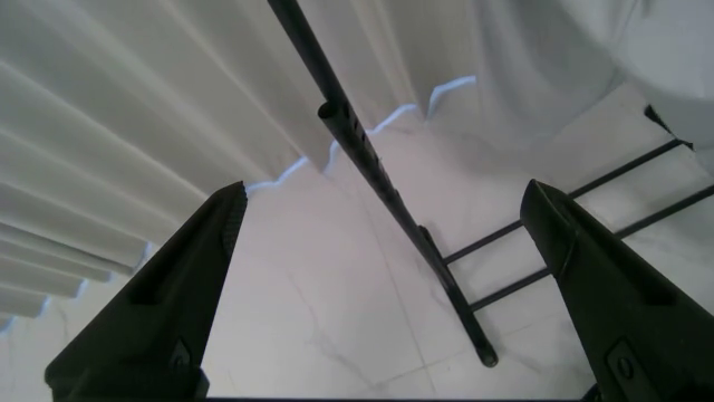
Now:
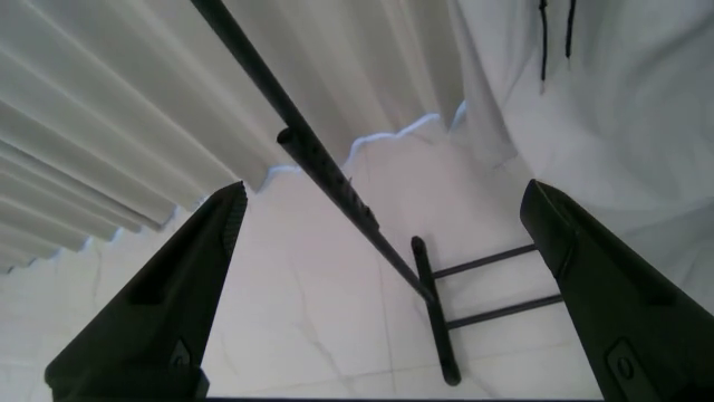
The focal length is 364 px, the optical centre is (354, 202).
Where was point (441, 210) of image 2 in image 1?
[437, 196]
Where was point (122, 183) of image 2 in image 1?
[83, 228]
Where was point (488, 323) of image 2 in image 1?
[511, 296]
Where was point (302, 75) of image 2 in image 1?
[274, 80]
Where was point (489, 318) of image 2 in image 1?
[511, 292]
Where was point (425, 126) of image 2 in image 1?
[401, 117]
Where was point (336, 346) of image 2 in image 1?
[359, 355]
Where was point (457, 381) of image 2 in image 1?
[495, 361]
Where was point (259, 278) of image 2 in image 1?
[258, 302]
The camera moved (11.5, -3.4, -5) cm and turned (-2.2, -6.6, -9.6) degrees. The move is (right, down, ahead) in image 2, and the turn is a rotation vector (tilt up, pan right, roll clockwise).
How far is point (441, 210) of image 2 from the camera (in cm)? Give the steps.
Same point in image 1: (437, 196)
Lens distortion: small
Without the rotation = (437, 196) rotated by (2.2, 6.6, 9.6) degrees = (483, 200)
Parallax in x = 483 − 441 = 42 px
Pixels from centre = 483 − 354 = 129 px
Depth = (focal length × move right − pixels from centre × move ahead) ÷ parallax = (364 × 11.5 − 129 × (-5)) ÷ 42 = (4186 − (-645)) ÷ 42 = 4831 ÷ 42 = 115.0 cm
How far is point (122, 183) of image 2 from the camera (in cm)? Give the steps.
Same point in image 1: (83, 228)
Lens distortion: small
Without the rotation = (83, 228) rotated by (2.2, 6.6, 9.6) degrees = (144, 174)
Parallax in x = 144 − 122 = 22 px
Pixels from centre = 144 − 354 = -210 px
Depth = (focal length × move right − pixels from centre × move ahead) ÷ parallax = (364 × 11.5 − (-210) × (-5)) ÷ 22 = (4186 − 1050) ÷ 22 = 3136 ÷ 22 = 142.5 cm
